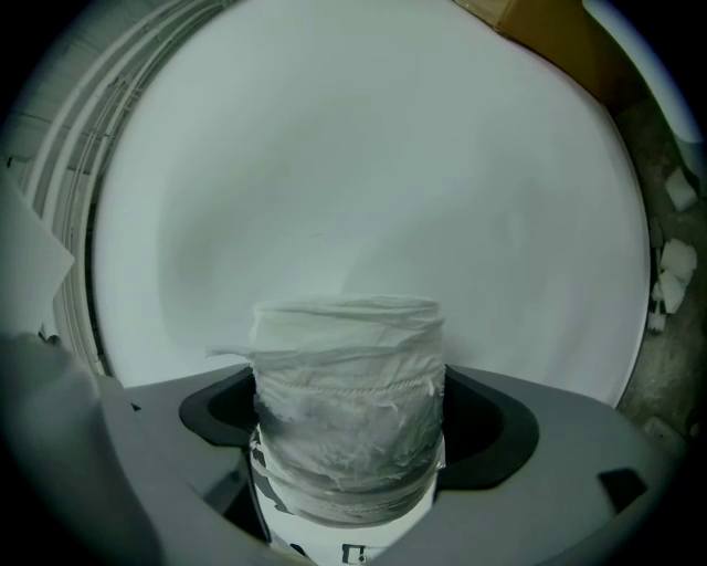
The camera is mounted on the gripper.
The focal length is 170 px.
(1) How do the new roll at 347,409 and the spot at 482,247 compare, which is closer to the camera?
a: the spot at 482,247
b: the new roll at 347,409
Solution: b
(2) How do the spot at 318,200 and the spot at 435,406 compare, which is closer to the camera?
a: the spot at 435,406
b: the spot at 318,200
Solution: a
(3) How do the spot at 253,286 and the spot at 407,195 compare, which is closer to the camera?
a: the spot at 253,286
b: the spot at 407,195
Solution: b
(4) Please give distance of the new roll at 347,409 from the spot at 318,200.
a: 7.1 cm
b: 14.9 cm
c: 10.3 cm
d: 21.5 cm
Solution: b
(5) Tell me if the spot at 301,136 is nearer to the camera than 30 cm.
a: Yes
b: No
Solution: a
